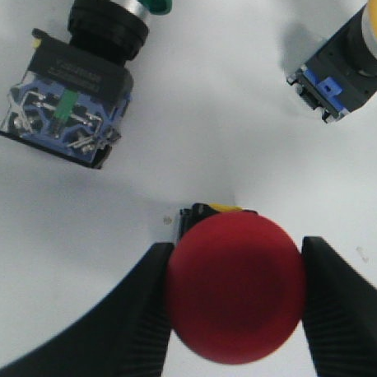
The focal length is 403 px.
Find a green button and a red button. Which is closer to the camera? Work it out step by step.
Green button: pixel (83, 81), depth ≈ 15.9 cm
Red button: pixel (235, 298), depth ≈ 9.6 cm
Comparison: 9.6 < 15.9
Closer: red button
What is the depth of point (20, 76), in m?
0.184
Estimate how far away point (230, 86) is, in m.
0.205
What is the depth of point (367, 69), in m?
0.150
